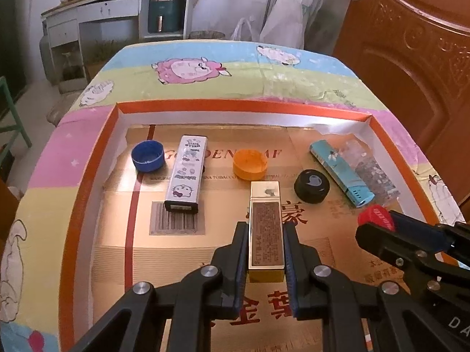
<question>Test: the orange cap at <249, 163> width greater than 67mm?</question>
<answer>no</answer>
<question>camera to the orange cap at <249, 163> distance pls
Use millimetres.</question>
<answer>187mm</answer>
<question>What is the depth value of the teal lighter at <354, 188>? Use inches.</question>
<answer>7.6in</answer>
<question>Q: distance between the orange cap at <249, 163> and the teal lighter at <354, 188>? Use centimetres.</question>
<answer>9.7cm</answer>
